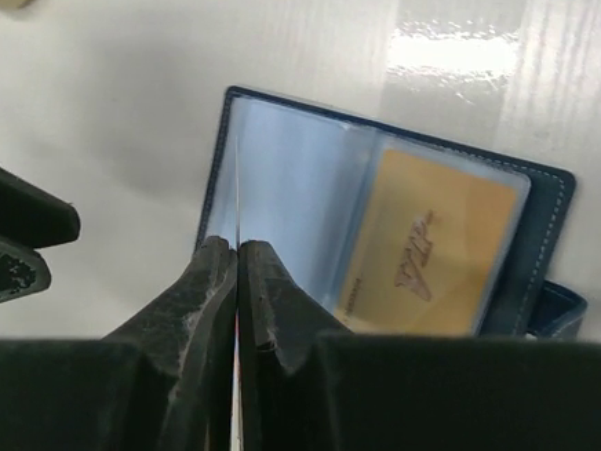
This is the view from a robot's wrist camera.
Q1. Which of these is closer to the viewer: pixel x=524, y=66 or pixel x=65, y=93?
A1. Pixel x=524, y=66.

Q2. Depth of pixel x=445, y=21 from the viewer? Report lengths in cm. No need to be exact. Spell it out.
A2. Twenty-one centimetres.

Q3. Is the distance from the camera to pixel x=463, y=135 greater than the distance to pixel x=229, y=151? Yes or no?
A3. No.

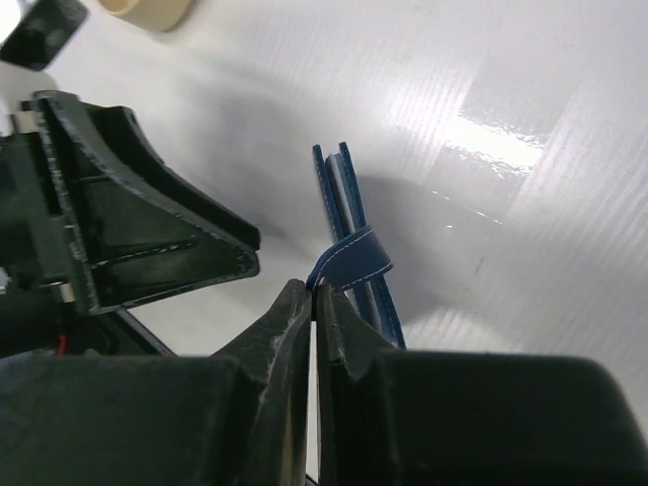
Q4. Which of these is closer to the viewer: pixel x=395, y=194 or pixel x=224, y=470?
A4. Pixel x=224, y=470.

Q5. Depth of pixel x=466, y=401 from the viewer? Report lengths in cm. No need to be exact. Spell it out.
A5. Three centimetres.

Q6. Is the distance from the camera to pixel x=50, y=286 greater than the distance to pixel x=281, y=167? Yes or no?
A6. No.

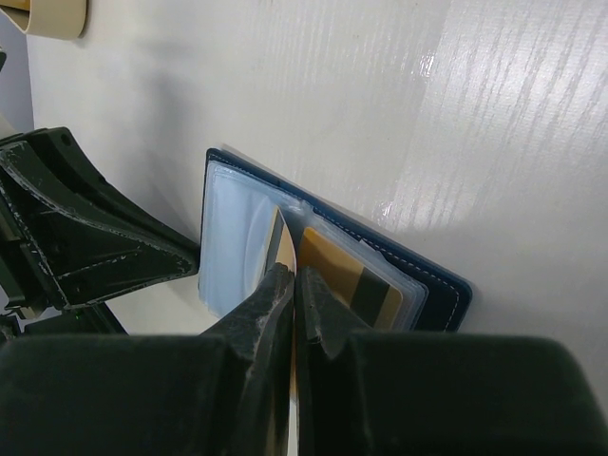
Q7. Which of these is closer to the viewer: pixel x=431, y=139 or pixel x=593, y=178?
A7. Pixel x=593, y=178.

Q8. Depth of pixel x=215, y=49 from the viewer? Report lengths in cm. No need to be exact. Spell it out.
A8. Twenty-one centimetres.

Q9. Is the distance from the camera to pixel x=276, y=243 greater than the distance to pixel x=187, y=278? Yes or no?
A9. No.

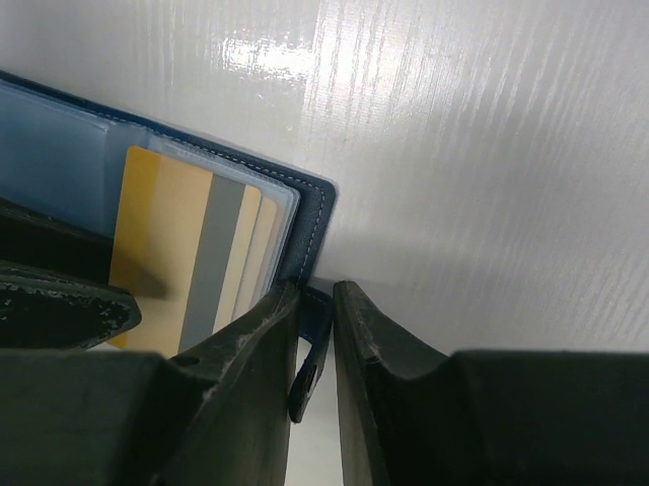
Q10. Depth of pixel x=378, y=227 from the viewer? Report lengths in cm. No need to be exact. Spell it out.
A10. Fourteen centimetres.

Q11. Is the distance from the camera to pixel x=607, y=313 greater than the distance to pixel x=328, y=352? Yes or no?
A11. No.

